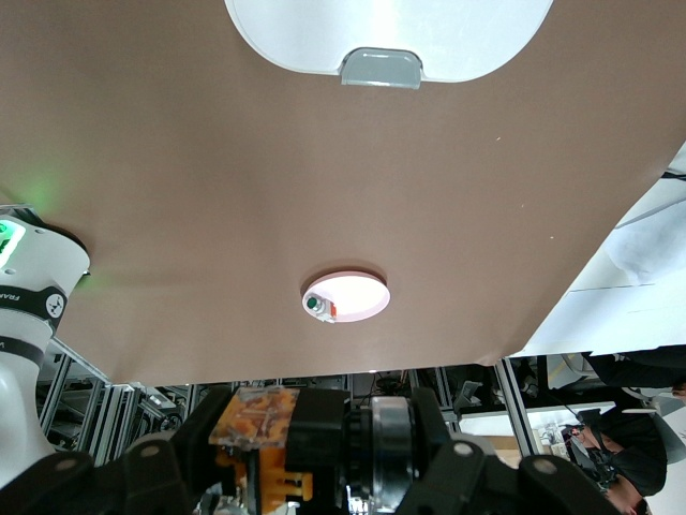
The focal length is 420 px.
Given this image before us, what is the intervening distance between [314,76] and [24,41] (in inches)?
11.92

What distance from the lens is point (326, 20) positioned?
29.1 cm

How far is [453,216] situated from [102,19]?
544 mm

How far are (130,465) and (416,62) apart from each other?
31.5 centimetres

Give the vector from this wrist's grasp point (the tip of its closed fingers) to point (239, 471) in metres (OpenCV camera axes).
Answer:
(-0.022, 0.001, -0.040)

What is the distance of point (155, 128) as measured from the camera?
52.2 cm

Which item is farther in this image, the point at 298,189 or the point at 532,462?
the point at 298,189

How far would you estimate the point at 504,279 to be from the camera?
0.878 meters

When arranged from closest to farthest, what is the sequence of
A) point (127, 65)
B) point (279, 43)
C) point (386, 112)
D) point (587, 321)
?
point (279, 43) < point (127, 65) < point (386, 112) < point (587, 321)

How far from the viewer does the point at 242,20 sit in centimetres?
28.7

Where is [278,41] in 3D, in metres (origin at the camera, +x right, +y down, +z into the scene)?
(-0.050, -0.160, 0.300)

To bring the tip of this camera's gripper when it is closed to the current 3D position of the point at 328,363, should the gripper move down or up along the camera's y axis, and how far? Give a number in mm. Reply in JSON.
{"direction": "down", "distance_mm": 220}

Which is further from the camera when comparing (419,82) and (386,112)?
(386,112)

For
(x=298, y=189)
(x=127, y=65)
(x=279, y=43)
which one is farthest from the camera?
(x=298, y=189)

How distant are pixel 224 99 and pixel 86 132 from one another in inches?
7.31

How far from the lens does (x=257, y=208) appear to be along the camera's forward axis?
653 mm

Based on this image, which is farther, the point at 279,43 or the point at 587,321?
the point at 587,321

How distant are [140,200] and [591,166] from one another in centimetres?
68.6

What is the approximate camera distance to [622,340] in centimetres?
121.8

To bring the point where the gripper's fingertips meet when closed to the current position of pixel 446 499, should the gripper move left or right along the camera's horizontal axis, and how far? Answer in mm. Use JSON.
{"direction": "right", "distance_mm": 31}

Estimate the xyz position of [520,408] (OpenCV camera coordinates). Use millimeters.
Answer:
(482, 405, 1145)

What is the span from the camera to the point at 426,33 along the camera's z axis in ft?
0.995

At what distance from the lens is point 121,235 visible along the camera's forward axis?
67.7 centimetres

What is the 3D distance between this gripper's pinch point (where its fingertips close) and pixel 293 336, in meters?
0.868

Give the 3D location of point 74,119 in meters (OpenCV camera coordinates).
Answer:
(-0.333, -0.174, 0.503)

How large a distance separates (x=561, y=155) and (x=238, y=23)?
20.05 inches

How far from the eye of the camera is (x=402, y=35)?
0.995 feet
